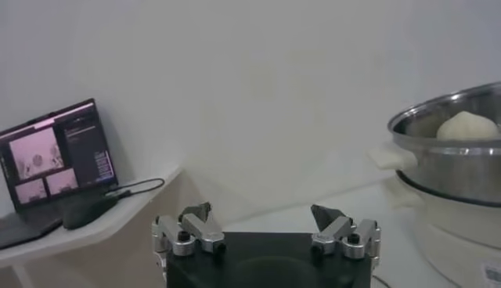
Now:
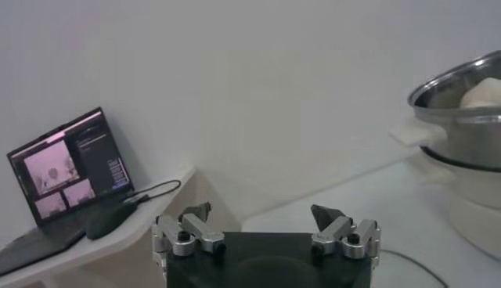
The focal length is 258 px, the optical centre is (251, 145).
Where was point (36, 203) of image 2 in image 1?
[16, 187]
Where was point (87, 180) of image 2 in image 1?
[71, 170]
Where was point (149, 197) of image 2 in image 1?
[131, 193]
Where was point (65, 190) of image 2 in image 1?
[47, 178]
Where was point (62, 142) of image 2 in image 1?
[50, 129]
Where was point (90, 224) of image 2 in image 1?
[68, 214]
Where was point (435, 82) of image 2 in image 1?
[415, 110]
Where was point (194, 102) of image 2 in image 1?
[187, 104]
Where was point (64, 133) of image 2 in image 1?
[54, 120]
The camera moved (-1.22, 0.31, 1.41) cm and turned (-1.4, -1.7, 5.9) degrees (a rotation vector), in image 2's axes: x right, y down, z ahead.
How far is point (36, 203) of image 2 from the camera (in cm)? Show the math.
Match in image 1: (16, 187)
Lens distortion: small
Without the rotation = (16, 187) rotated by (1.4, 1.7, -5.9) degrees = (36, 202)
Parallax in y = 202 - 203 = -1 px, too small to triangulate
Estimated depth ≈ 77.8 cm
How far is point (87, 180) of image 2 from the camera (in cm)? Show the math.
Match in image 1: (71, 170)
Lens distortion: small
Without the rotation = (71, 170) rotated by (1.4, 1.7, -5.9) degrees = (86, 181)
Parallax in x = 86 - 87 = -1 px, too small to triangulate
Estimated depth ≈ 74.3 cm
